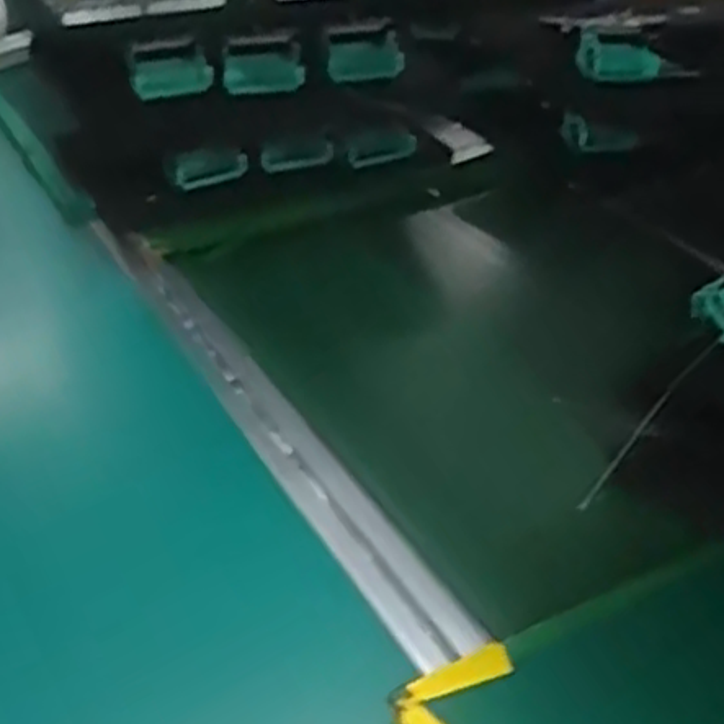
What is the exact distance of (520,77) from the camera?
114.8 cm

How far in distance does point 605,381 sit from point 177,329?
1.170 feet

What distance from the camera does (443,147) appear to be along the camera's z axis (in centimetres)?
105.6

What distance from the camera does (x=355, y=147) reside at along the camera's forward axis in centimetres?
105.2

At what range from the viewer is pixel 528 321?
0.81m

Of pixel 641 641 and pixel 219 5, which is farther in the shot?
pixel 219 5

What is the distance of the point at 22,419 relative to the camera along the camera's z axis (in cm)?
113.3

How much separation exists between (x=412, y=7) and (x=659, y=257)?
2.312ft

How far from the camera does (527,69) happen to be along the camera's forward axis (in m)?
1.15

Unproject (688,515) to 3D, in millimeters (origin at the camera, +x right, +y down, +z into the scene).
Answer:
(191, 90, 594)

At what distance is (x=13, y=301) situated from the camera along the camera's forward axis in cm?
101.2

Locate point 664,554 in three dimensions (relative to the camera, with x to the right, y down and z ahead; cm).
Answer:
(17.3, 11.1, 58.1)

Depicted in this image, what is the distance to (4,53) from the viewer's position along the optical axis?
1412 mm

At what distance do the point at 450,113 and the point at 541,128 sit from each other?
0.11 m

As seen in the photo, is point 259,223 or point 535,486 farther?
point 259,223

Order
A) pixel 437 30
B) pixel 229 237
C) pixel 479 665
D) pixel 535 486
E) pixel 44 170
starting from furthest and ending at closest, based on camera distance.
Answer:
1. pixel 437 30
2. pixel 44 170
3. pixel 229 237
4. pixel 535 486
5. pixel 479 665

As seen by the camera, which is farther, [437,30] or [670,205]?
[437,30]

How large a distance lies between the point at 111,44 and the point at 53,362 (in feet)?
1.13

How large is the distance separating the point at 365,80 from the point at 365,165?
8.3cm

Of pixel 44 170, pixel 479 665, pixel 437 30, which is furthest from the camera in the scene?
pixel 437 30

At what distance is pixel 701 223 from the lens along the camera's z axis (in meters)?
0.97

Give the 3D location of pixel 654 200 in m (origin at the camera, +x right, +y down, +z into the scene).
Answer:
(0.286, -0.158, 1.005)

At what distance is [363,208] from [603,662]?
0.58m
